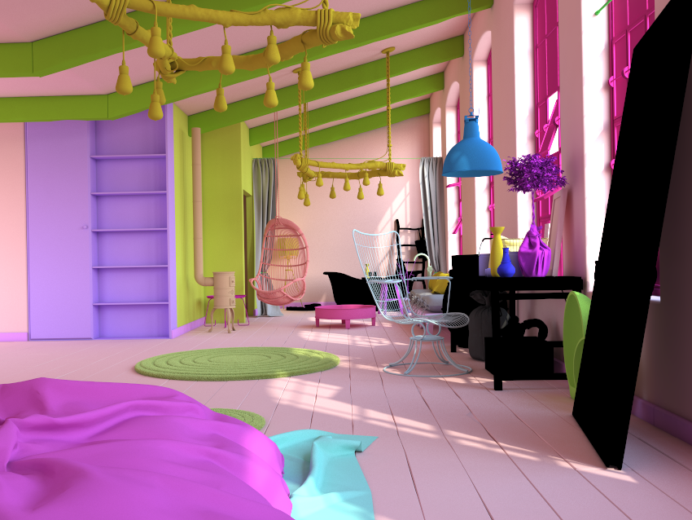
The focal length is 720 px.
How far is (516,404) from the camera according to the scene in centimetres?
477

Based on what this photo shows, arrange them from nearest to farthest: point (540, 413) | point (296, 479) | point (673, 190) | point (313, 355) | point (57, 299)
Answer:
point (296, 479) < point (673, 190) < point (540, 413) < point (313, 355) < point (57, 299)

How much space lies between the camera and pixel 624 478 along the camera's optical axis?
10.4 feet

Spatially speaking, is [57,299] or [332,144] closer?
[57,299]

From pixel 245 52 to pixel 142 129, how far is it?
1.94 meters

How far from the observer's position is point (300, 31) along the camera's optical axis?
319 inches

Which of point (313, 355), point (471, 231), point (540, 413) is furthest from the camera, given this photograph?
point (471, 231)

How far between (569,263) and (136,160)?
5895mm

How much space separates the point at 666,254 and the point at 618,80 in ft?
5.72

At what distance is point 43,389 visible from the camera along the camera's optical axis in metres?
2.90

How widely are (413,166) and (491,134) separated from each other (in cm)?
495

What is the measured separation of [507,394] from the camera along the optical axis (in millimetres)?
5144

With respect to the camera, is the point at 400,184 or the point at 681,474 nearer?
the point at 681,474

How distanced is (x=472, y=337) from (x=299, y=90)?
4.46 m

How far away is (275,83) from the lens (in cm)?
996

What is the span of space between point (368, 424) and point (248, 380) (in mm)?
1859

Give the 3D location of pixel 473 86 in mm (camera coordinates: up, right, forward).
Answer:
(2309, 1697, 9703)

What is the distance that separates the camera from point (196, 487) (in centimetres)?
211

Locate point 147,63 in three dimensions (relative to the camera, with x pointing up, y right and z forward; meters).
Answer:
(2.11, -2.13, 7.69)

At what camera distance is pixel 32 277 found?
9.05 metres

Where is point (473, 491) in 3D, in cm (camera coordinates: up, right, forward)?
(-96, 53, 302)

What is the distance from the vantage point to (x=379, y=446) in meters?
3.76

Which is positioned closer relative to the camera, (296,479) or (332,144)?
(296,479)
